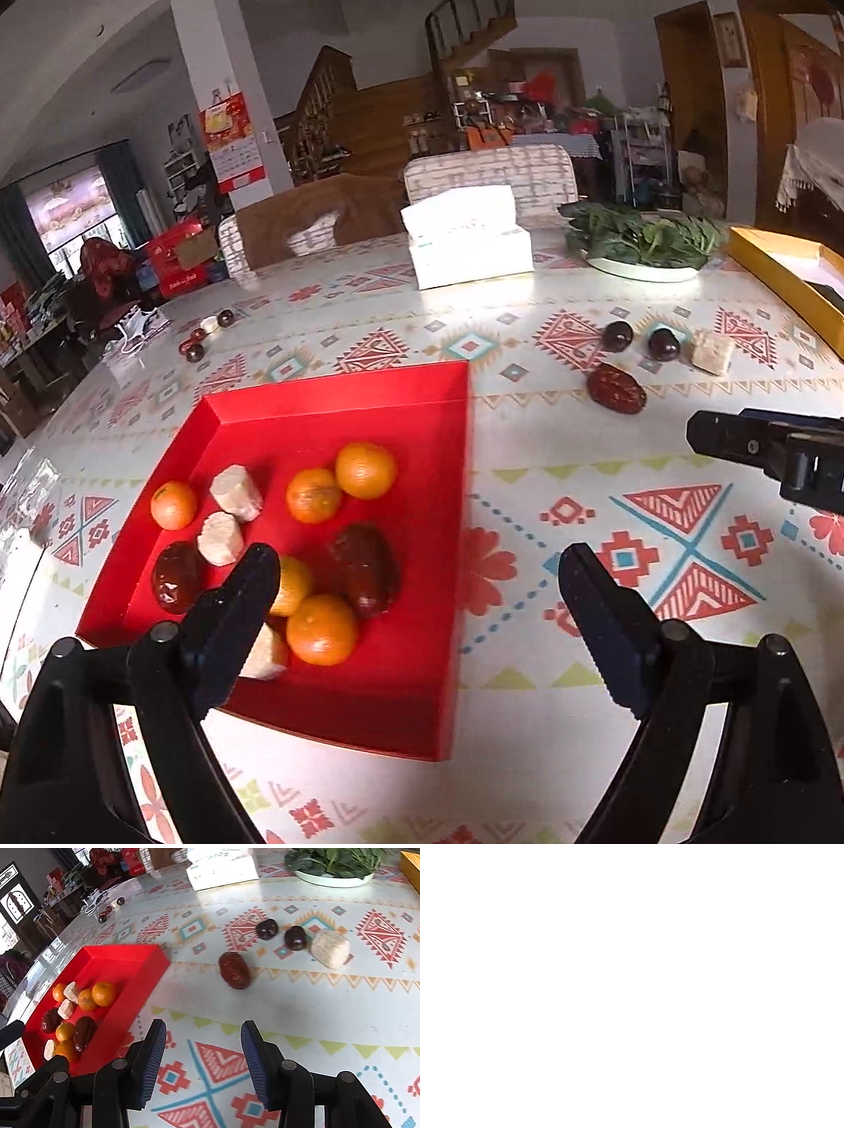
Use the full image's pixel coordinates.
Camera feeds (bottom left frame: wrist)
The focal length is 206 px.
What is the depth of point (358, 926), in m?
0.198
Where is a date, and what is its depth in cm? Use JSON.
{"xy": [235, 970], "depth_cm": 19.5}
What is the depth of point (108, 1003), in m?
0.249
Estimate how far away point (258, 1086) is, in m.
0.073
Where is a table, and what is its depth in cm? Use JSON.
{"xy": [339, 1008], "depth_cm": 14.9}
